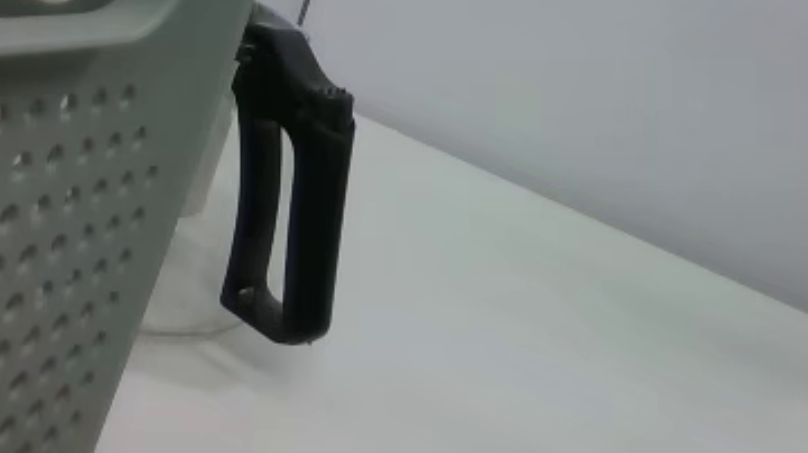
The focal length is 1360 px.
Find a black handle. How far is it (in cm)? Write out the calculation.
Location: (286, 97)
Edge pixels: (279, 342), (298, 31)
Apparent size = √((298 - 279)² + (342 - 31)²) = 312 px
Actual size ≈ 11.0 cm
Depth = focal length · actual size / apparent size = 1360 · 11.0 / 312 = 47.9 cm
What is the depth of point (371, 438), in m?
0.476
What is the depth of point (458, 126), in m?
0.918
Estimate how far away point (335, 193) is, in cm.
47.1
